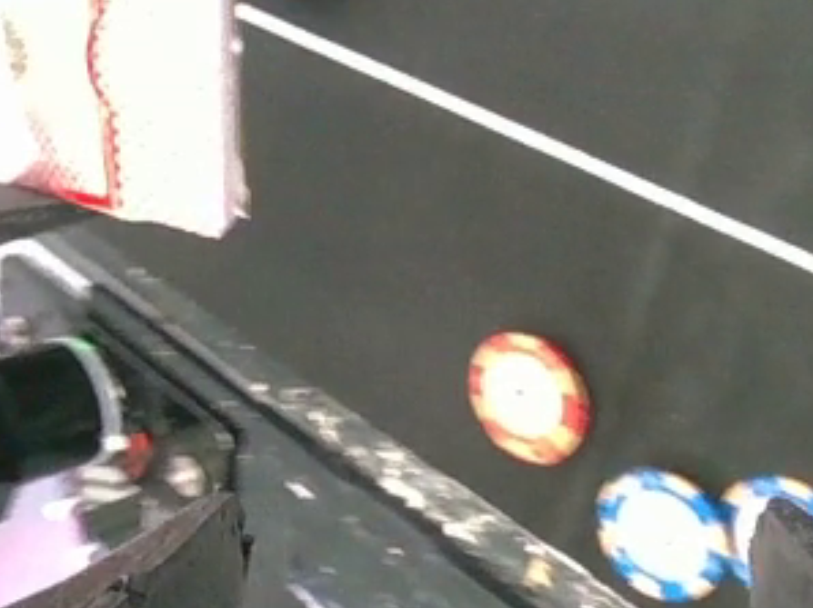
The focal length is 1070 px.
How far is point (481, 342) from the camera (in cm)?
36.8
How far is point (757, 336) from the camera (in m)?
0.302
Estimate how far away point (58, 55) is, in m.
0.239
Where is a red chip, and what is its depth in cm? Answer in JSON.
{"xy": [530, 393], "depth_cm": 34.2}
